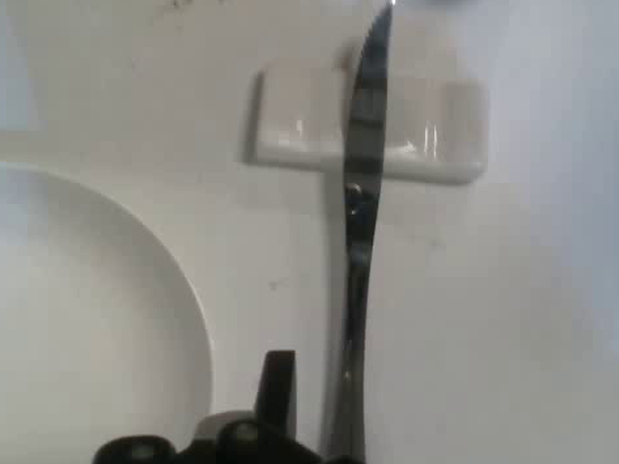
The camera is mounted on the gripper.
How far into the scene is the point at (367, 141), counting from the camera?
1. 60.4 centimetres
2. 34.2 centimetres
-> 2
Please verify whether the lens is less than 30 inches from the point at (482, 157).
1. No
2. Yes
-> 2
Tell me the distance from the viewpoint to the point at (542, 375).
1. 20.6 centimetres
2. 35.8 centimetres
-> 2
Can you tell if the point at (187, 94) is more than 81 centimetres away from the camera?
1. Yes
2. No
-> 2
